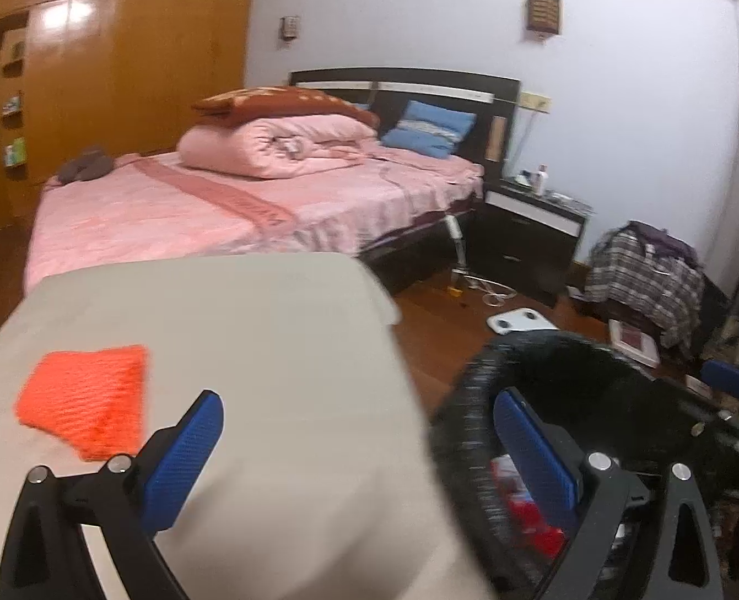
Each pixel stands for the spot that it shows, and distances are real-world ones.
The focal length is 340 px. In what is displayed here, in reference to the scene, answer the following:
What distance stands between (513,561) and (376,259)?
108.8cm

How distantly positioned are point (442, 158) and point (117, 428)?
1.720 metres

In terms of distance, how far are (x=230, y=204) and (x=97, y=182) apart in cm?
94.3

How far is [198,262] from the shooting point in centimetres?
46.5

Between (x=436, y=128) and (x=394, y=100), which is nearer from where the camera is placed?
(x=436, y=128)

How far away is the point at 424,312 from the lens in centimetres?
133.1

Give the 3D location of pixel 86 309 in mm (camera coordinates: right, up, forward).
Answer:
(-379, -15, 335)

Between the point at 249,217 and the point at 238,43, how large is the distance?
10.197 feet

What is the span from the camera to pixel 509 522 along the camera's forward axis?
0.166 metres

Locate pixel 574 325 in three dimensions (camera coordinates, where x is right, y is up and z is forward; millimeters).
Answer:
(934, -121, 1332)

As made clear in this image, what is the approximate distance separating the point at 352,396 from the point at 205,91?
11.482 ft

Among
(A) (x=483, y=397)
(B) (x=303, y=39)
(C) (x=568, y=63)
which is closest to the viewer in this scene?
(A) (x=483, y=397)

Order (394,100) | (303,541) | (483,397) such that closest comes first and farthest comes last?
(303,541) < (483,397) < (394,100)

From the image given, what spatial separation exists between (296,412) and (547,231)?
140.8 centimetres

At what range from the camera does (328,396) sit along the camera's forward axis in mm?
294

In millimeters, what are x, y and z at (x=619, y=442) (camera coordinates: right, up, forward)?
(320, -182, 313)

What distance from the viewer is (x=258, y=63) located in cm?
258.7

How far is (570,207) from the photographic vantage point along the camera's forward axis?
4.183 ft

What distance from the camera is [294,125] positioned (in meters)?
1.103

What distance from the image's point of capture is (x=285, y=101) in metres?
1.033

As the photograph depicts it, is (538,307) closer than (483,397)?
No

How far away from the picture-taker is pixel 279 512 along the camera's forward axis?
0.195m

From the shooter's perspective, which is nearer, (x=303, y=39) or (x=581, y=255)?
(x=581, y=255)
